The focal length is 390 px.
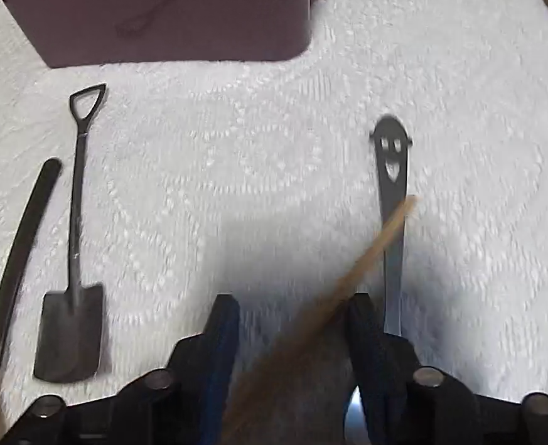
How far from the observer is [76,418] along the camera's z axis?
2.81 inches

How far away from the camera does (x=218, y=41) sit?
0.573 feet

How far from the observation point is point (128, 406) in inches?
2.72

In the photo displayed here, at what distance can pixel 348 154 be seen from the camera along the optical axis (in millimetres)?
153

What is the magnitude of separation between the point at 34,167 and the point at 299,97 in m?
0.141

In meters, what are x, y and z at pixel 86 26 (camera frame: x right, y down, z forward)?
(-0.103, -0.105, 0.173)

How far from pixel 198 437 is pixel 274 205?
9.4cm

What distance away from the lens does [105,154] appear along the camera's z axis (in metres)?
0.170

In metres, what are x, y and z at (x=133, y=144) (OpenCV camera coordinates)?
(-0.066, -0.036, 0.170)

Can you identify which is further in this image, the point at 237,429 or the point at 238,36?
the point at 238,36

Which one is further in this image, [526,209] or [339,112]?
[339,112]

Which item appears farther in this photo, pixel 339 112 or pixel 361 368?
pixel 339 112

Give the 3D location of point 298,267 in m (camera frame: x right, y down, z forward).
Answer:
(0.009, 0.016, 0.135)

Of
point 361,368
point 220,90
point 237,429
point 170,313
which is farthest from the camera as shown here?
point 220,90

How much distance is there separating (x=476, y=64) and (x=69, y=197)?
0.210 metres

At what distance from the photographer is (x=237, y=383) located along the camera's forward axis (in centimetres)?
12.1

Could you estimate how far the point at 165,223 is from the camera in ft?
0.492

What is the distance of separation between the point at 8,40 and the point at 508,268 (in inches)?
14.85

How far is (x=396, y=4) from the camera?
194 millimetres

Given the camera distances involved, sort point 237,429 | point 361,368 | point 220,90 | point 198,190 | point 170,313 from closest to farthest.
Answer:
point 361,368
point 237,429
point 170,313
point 198,190
point 220,90

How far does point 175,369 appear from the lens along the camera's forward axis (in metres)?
0.085

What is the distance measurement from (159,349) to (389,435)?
88 millimetres

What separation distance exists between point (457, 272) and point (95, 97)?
196mm
